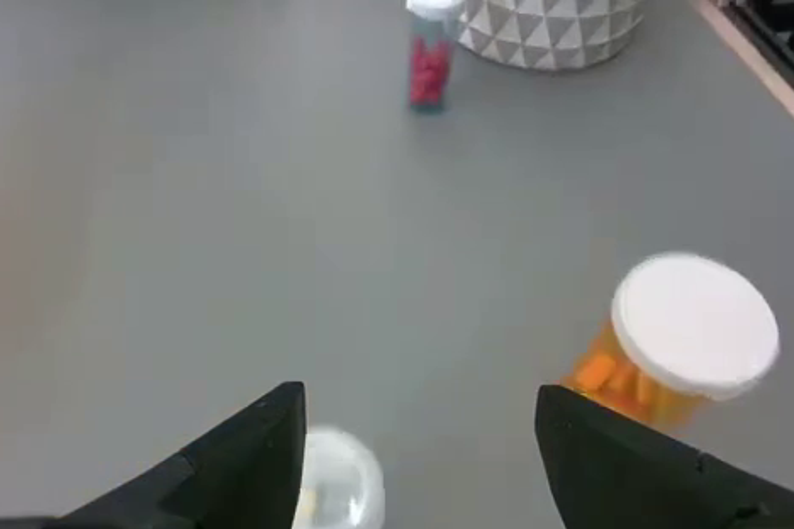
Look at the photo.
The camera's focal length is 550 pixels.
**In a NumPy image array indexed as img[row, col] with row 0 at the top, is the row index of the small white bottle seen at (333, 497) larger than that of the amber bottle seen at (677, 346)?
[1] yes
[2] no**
1

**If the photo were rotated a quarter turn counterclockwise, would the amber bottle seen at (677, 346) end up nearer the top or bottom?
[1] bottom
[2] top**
2

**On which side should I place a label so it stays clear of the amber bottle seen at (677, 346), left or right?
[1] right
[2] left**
2

